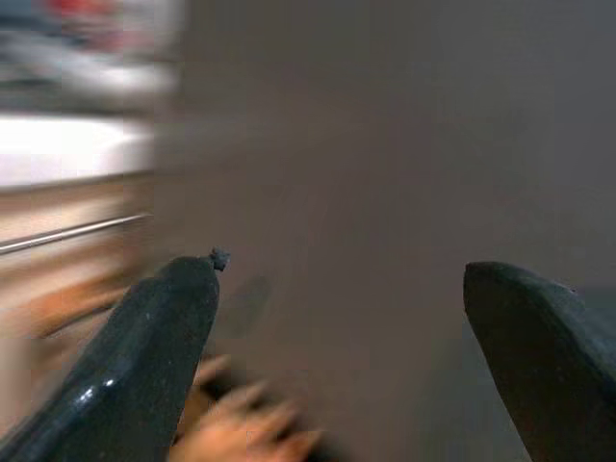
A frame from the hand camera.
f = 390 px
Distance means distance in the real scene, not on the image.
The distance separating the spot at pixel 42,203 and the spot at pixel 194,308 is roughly 337 mm.
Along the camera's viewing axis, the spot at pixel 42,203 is 341 mm out.
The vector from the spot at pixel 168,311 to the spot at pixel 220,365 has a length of 314 mm.
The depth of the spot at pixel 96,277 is 402 mm.
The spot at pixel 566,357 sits 63 mm from the camera.
